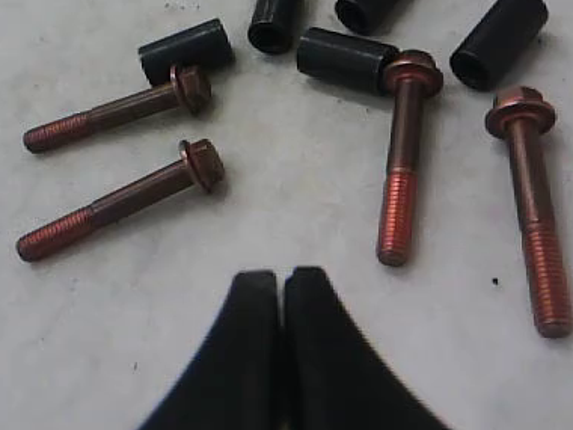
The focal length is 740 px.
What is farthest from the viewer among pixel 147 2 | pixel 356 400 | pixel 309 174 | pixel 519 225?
pixel 147 2

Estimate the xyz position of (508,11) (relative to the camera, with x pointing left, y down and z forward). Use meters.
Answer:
(-0.074, -0.067, 0.240)

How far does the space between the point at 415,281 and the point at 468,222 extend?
0.024 metres

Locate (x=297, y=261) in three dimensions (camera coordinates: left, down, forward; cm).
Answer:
(-0.3, 1.4, 22.8)

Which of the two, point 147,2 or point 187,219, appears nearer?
point 187,219

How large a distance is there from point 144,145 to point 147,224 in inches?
1.40

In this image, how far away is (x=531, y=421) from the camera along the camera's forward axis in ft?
0.617

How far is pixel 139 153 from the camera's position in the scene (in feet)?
0.880

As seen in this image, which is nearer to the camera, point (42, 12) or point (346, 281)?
point (346, 281)

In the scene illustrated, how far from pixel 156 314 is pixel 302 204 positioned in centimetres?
5.6

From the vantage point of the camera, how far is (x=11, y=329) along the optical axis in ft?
0.786

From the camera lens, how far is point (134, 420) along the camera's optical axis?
21.3 centimetres

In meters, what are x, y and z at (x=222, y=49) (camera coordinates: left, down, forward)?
(0.024, -0.062, 0.272)

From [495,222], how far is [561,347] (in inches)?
1.57

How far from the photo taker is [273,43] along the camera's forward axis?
27.3 centimetres

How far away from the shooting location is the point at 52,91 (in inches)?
11.81

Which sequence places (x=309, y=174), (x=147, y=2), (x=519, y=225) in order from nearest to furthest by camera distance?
(x=519, y=225) < (x=309, y=174) < (x=147, y=2)

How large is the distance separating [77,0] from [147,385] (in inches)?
7.63

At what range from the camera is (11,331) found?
0.784 ft

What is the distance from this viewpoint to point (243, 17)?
0.296m

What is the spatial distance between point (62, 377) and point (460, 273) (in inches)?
4.72

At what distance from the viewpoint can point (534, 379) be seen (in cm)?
19.3

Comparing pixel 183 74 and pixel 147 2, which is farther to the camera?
pixel 147 2
